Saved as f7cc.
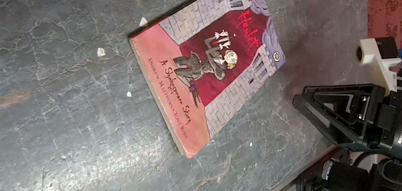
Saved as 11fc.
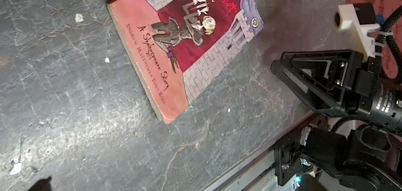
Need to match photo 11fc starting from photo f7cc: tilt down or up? down
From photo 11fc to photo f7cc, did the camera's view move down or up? up
